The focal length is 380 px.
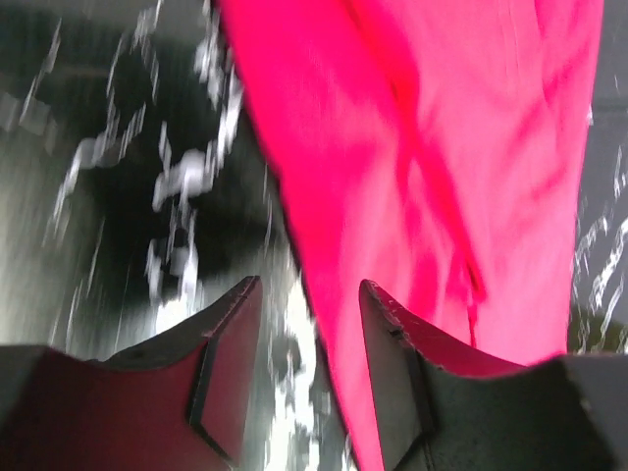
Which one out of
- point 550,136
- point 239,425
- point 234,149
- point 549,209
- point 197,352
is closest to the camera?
point 197,352

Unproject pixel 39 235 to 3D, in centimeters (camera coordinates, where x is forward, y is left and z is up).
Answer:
(11.9, 8.7, 0.1)

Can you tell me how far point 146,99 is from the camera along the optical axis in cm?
12.4

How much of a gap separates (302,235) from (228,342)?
0.258ft

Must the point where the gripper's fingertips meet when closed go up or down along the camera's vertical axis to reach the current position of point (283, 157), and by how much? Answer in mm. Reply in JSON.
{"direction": "up", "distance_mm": 52}

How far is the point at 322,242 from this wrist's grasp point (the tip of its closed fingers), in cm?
2.8

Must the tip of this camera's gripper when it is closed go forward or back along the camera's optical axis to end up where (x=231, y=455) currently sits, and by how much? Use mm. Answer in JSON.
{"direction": "back", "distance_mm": 47}

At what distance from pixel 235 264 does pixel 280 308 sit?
0.032 meters

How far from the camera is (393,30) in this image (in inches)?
6.19

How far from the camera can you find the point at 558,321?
0.308 meters

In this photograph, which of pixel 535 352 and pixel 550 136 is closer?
pixel 550 136

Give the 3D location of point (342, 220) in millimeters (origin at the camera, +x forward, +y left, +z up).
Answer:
(173, -12, 8)

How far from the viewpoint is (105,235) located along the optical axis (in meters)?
0.129

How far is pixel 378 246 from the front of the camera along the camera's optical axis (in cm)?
19.0

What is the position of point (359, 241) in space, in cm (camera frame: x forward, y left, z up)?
(18.0, -2.1, -0.1)

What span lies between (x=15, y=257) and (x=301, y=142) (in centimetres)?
10.5

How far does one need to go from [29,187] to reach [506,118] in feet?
0.731

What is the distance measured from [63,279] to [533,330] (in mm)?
299

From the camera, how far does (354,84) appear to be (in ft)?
0.527

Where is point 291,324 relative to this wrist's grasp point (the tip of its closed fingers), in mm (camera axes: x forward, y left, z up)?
(30, 9, -21)

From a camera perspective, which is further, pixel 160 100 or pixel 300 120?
pixel 300 120

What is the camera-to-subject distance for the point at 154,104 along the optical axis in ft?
0.410

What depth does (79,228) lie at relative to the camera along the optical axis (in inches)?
4.89

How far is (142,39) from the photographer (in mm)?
118

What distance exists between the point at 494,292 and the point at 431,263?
64 millimetres

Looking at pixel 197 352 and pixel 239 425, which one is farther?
pixel 239 425

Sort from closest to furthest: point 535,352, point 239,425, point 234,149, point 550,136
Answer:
point 239,425 < point 234,149 < point 550,136 < point 535,352
